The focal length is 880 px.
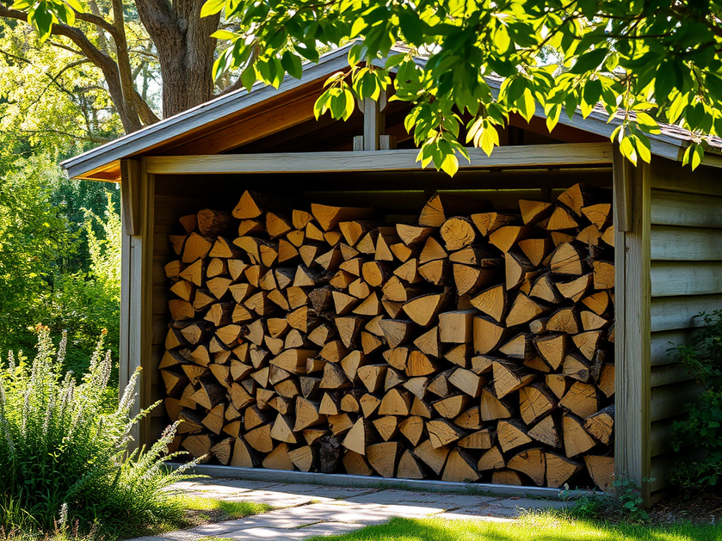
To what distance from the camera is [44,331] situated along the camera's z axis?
15.0 ft

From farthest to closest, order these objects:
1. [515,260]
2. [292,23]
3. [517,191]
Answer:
1. [517,191]
2. [515,260]
3. [292,23]

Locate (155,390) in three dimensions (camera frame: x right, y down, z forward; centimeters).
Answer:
(-148, 87, 642)

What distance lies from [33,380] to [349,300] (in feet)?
6.80

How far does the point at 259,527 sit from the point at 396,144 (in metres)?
2.64

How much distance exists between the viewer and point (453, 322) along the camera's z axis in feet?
17.8

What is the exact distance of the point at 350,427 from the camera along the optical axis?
19.2ft

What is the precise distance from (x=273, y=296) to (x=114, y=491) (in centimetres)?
198

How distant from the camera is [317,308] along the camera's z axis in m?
5.93

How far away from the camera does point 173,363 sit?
6.34 metres

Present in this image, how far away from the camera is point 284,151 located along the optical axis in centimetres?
652

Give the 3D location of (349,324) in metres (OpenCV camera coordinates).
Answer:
(-0.07, 0.36, 5.82)

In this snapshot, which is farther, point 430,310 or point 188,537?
point 430,310

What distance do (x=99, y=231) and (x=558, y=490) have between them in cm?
1237

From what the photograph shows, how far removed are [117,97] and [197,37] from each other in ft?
6.07

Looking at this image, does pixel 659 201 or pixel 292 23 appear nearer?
pixel 292 23

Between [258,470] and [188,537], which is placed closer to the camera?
[188,537]

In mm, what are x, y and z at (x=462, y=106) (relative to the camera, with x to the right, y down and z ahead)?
(273, -441, 2349)

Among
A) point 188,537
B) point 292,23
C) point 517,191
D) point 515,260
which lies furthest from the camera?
point 517,191

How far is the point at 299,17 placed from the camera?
8.64ft

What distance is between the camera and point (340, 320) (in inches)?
231

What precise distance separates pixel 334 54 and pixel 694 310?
268cm

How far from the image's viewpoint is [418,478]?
5649mm
